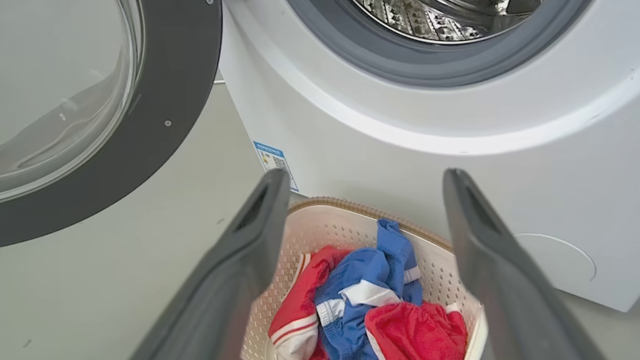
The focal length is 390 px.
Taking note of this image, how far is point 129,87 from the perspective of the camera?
0.428 meters

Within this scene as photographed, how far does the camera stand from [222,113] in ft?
3.551

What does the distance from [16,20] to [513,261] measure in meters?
0.441

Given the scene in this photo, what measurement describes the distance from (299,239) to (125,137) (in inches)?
10.71

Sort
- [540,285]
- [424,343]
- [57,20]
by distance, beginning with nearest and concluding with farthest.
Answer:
[540,285] < [57,20] < [424,343]

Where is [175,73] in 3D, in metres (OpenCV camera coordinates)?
(-0.163, -0.121, 0.449)

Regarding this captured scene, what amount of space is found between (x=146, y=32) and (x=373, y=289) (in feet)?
1.244

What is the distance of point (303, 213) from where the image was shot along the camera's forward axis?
0.570 meters

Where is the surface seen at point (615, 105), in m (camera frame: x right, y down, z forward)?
(0.254, -0.064, 0.303)

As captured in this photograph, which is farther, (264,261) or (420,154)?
(420,154)

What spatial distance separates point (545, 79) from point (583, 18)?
2.53 inches

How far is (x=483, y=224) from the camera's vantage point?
90 mm

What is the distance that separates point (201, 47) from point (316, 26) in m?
0.136

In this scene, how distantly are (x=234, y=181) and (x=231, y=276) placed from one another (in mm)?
806

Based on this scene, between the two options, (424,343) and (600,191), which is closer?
(600,191)

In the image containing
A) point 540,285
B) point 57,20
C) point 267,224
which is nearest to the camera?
point 540,285

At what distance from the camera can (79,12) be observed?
37.1 cm

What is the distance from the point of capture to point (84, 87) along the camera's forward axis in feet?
1.343

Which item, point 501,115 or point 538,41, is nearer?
point 538,41

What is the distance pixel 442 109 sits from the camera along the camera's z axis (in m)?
0.433

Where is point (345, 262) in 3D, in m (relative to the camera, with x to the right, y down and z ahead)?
(0.036, 0.113, 0.543)

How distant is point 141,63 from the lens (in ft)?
1.382

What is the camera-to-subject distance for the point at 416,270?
52.4 cm
